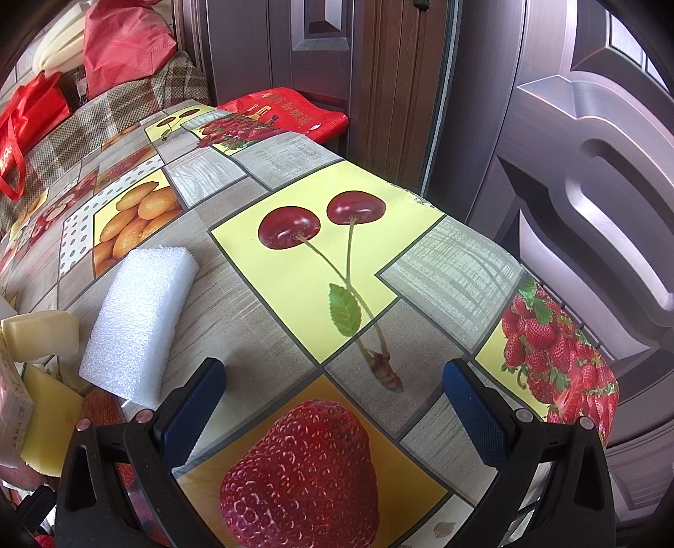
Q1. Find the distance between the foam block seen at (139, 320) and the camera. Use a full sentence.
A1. In this image, the depth of the foam block seen at (139, 320) is roughly 97 millimeters.

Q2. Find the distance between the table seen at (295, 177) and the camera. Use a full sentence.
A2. In this image, the depth of the table seen at (295, 177) is roughly 178 millimeters.

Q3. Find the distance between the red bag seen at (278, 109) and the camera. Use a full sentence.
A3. In this image, the depth of the red bag seen at (278, 109) is roughly 482 millimeters.

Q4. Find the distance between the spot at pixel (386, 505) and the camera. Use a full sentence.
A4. In this image, the depth of the spot at pixel (386, 505) is roughly 71 millimeters.

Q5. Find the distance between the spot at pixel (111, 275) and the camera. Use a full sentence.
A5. In this image, the depth of the spot at pixel (111, 275) is roughly 135 millimeters.

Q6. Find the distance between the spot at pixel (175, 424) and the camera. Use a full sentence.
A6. In this image, the depth of the spot at pixel (175, 424) is roughly 60 millimeters.

